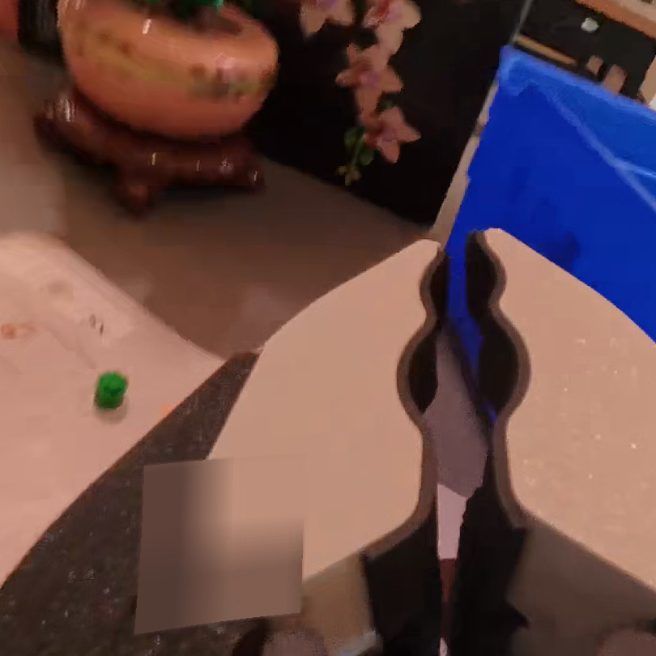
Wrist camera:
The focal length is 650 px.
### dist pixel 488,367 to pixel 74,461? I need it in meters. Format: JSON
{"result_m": 0.128}

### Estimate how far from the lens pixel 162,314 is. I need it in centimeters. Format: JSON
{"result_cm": 24.4}

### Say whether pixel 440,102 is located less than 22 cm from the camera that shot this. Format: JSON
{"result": false}

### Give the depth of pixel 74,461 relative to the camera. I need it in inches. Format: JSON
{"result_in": 7.5}

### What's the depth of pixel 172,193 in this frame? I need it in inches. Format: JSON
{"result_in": 12.2}

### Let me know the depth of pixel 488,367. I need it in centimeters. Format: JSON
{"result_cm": 10.3}

